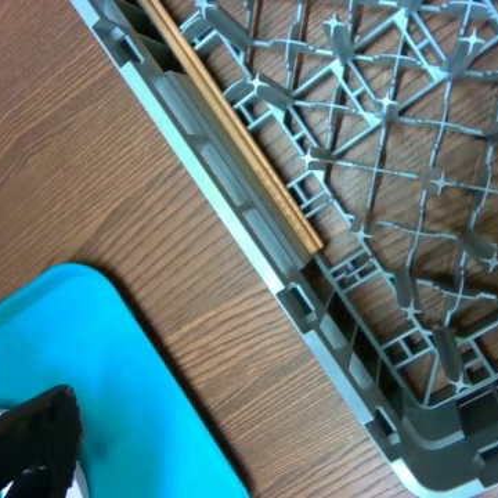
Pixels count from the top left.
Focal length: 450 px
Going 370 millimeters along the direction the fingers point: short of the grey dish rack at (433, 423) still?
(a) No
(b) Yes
a
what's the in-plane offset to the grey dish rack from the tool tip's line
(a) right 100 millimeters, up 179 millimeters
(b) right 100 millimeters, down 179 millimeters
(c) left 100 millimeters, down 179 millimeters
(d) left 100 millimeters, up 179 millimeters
b
